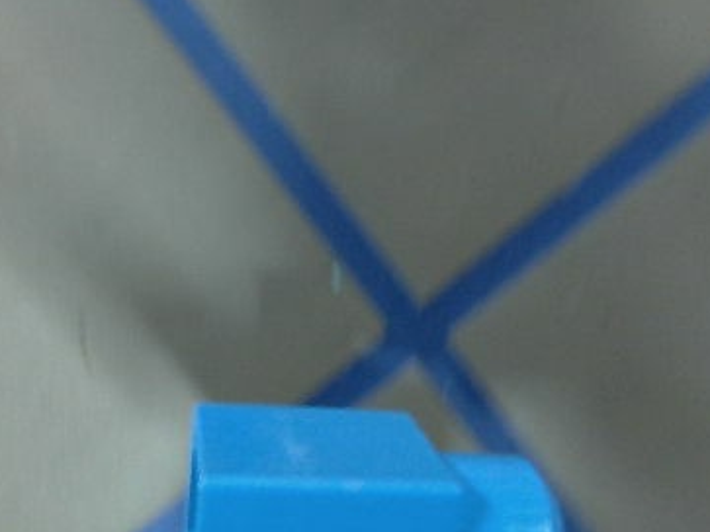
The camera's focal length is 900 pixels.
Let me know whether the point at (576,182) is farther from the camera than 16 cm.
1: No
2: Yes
2
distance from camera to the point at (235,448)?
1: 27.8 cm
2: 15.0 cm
2
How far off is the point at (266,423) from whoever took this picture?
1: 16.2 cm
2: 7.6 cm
1
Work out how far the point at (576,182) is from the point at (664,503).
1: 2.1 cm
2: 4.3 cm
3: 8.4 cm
3
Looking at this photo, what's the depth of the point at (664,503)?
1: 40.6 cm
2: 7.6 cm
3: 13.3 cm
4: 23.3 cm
4
